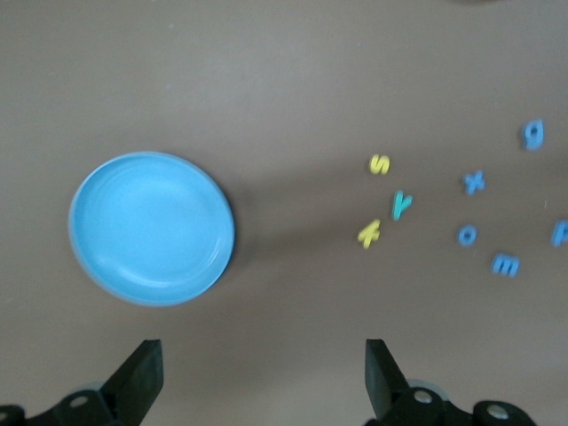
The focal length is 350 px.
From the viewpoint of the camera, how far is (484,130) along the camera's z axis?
449 mm

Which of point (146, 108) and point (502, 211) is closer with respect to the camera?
point (146, 108)

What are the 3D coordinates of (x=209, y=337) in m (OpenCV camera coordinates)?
(-0.111, 0.174, 0.494)

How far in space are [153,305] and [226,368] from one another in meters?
0.144

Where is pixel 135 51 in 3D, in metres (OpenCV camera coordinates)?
(-0.176, -0.193, 0.396)

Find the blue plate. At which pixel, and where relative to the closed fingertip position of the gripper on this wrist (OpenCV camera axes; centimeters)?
(151, 228), offset (-16.5, -4.7, 28.0)

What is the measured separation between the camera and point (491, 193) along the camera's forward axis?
0.471m

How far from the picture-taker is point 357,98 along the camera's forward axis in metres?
0.427

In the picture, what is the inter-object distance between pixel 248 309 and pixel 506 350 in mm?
410

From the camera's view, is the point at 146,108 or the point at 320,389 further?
the point at 320,389

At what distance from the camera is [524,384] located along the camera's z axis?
0.555m

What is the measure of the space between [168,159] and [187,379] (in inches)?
12.85

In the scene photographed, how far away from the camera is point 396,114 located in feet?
1.428

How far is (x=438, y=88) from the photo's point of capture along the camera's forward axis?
43.1cm

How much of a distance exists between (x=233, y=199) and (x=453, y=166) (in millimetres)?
296

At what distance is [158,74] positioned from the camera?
40.4 cm

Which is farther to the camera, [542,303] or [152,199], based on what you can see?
[542,303]

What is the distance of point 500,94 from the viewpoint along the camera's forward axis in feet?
1.441
